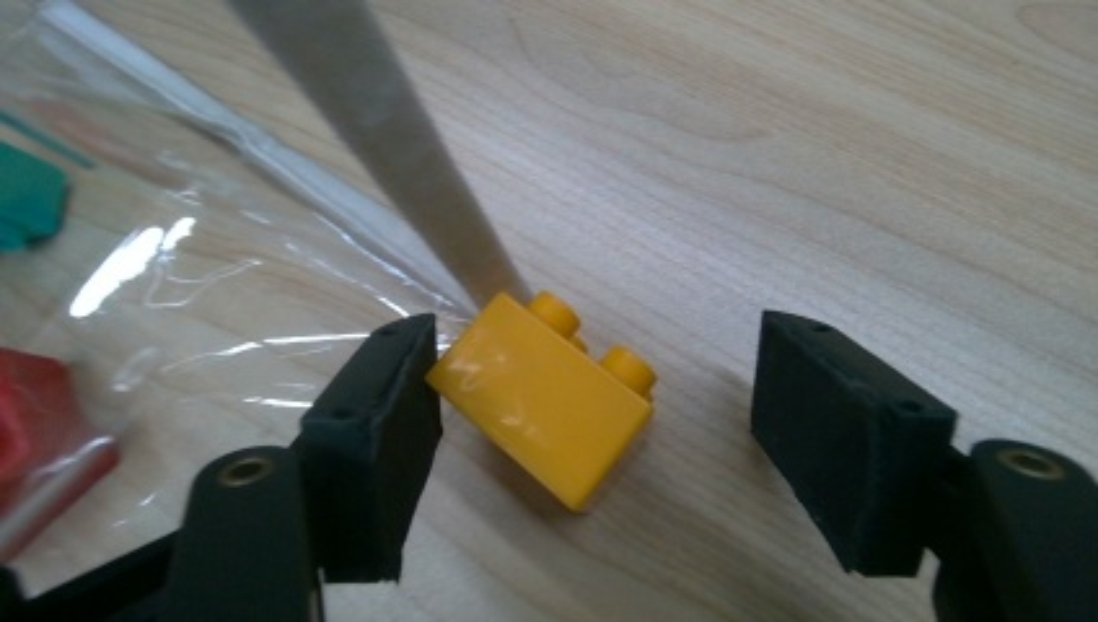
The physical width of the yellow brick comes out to 0.02 m.
